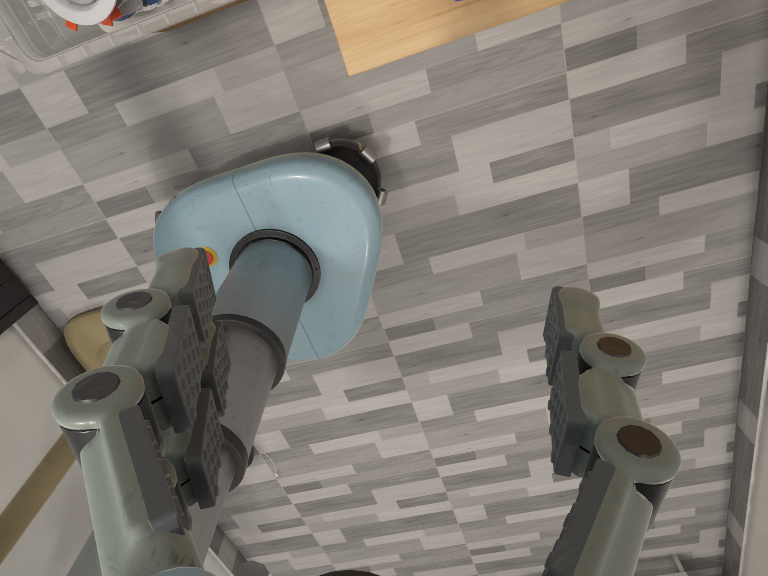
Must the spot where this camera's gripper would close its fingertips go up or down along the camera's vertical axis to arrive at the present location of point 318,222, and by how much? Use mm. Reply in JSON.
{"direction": "up", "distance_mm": 143}

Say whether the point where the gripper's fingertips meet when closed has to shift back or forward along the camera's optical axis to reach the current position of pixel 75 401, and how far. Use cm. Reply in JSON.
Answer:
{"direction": "back", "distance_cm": 6.3}

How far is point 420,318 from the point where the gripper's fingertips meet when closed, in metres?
1.26

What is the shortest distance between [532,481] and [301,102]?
60.30 inches

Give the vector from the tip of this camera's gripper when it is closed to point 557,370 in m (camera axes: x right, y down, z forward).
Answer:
(0.042, 0.011, -0.032)

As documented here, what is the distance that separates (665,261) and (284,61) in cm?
110.3

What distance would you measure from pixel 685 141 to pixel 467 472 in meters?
1.27

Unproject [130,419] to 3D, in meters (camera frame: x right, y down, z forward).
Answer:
(-0.043, 0.022, 0.080)

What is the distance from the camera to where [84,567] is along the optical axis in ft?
1.41

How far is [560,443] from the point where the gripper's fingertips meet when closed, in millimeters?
64

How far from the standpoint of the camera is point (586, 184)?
117.5 cm

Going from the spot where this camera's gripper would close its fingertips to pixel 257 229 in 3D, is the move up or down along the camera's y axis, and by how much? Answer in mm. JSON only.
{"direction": "up", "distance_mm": 130}

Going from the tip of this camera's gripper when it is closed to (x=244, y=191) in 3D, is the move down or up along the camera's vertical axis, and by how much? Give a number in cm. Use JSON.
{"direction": "up", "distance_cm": 20.0}

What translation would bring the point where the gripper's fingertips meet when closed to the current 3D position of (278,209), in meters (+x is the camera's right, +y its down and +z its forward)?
(-0.213, -0.167, 0.805)

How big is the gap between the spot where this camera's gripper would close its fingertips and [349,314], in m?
0.94

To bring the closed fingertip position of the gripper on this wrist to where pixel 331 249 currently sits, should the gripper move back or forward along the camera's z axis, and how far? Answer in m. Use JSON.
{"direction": "forward", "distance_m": 0.849}

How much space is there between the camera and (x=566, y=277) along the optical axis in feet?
4.31

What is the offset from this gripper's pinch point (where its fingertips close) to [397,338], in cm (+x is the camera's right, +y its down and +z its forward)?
(4.2, 14.5, 128.8)

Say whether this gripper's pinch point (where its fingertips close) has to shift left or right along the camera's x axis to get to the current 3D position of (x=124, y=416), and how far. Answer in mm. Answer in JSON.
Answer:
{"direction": "left", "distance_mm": 44}

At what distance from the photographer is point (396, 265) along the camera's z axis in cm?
130.5
